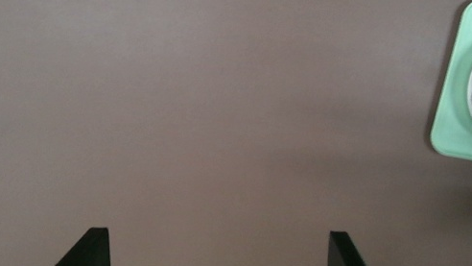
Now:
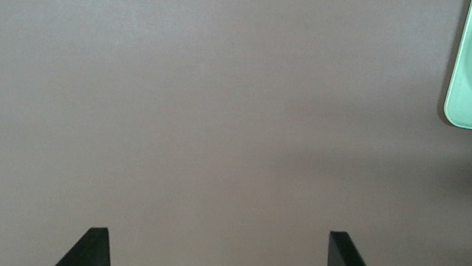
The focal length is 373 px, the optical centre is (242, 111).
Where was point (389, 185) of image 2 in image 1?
[376, 213]
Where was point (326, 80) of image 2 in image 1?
[314, 107]
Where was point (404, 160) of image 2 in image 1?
[391, 188]
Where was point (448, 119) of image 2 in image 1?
[435, 148]
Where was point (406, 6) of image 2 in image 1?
[394, 36]
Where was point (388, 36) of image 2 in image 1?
[376, 65]
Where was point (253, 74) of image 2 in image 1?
[242, 100]
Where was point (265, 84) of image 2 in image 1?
[253, 111]
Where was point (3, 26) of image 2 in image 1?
out of view
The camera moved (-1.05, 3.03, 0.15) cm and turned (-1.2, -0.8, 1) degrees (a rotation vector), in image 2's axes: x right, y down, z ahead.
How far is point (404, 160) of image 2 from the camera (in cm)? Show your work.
In image 1: (391, 188)
Lens distortion: small
With the camera's turn undone = (391, 188) rotated by (1.2, 0.8, -1) degrees = (398, 178)
Parallax in y = 178 − 160 = 18 px
Pixels from centre = 178 − 111 = 67 px
Depth = (focal length × move down − pixels from centre × move ahead) ÷ parallax = (373 × 3.03 − 67 × 0.15) ÷ 18 = (1130.19 − 10.05) ÷ 18 = 1120.14 ÷ 18 = 62.2 cm
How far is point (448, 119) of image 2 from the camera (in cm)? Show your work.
In image 1: (435, 148)
Lens distortion: small
With the camera's turn undone = (435, 148) rotated by (1.2, 0.8, -1) degrees = (442, 137)
Parallax in y = 137 − 119 = 18 px
Pixels from centre = 137 − 111 = 26 px
Depth = (focal length × move down − pixels from centre × move ahead) ÷ parallax = (373 × 3.03 − 26 × 0.15) ÷ 18 = (1130.19 − 3.9) ÷ 18 = 1126.29 ÷ 18 = 62.6 cm
